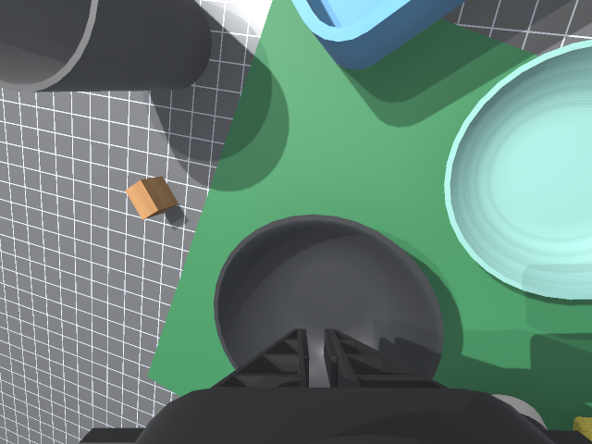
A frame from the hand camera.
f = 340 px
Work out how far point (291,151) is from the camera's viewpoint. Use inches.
9.2 in.
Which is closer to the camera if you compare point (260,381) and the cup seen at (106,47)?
Point (260,381).
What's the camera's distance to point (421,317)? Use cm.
20.9 cm.
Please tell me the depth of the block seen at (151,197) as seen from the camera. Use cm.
24.6 cm.
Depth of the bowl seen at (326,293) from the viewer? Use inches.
9.8 in.
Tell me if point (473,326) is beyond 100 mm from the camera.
Yes.
